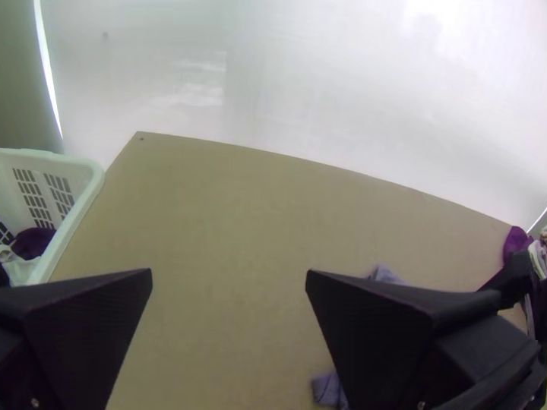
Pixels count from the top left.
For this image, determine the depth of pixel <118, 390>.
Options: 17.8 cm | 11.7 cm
17.8 cm

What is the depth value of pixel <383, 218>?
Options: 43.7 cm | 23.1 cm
43.7 cm

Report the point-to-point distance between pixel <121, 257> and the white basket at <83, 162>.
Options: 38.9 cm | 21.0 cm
21.0 cm

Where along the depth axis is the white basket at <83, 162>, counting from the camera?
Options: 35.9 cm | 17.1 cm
35.9 cm

